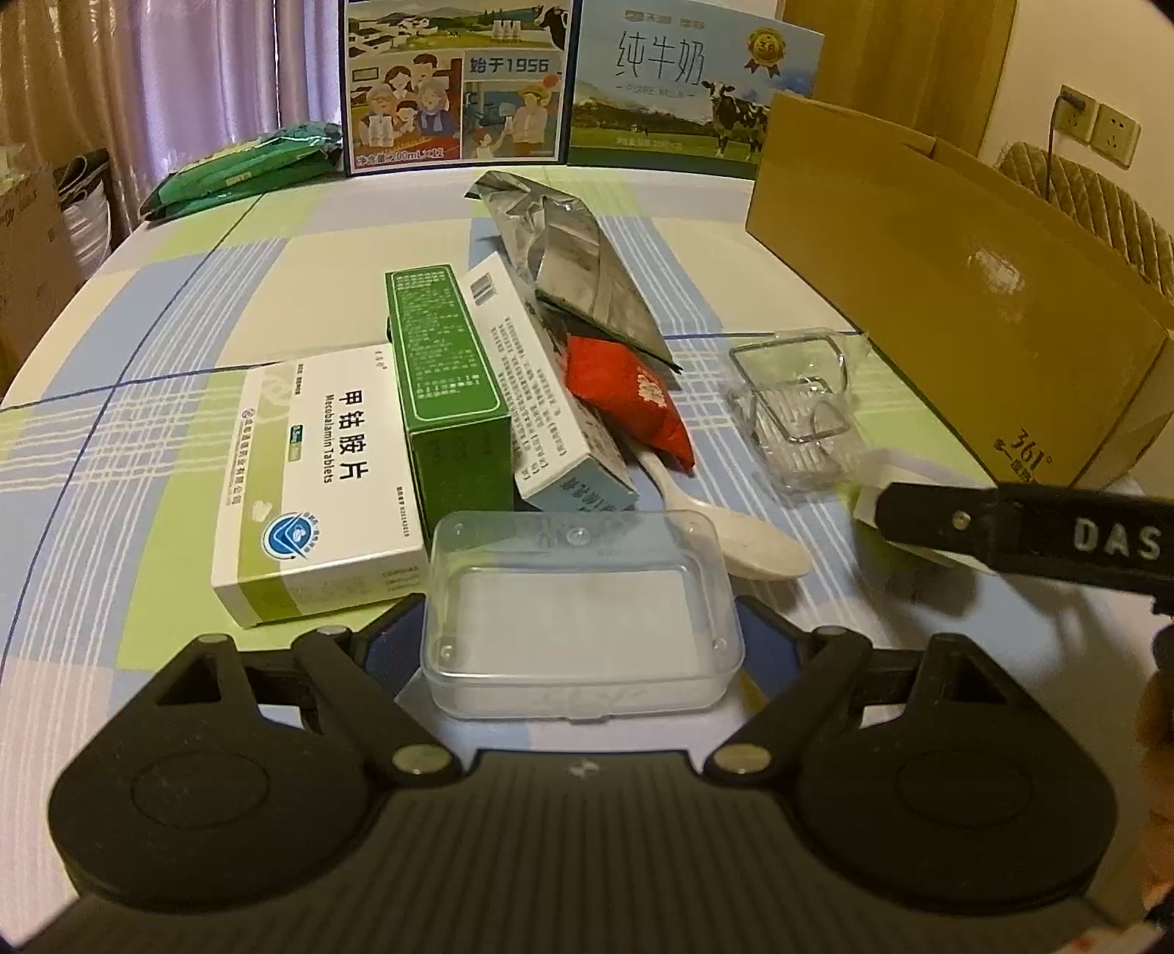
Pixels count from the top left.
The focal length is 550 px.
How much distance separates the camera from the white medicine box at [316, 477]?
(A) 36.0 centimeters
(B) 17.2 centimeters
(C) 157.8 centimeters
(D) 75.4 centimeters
B
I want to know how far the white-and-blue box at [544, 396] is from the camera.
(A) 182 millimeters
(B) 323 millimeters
A
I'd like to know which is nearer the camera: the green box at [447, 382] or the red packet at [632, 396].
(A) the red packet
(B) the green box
B
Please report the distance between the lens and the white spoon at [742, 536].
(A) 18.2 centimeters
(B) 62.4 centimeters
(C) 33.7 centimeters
A
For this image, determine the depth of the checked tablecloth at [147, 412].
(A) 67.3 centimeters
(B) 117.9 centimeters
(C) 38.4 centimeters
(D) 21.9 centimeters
D
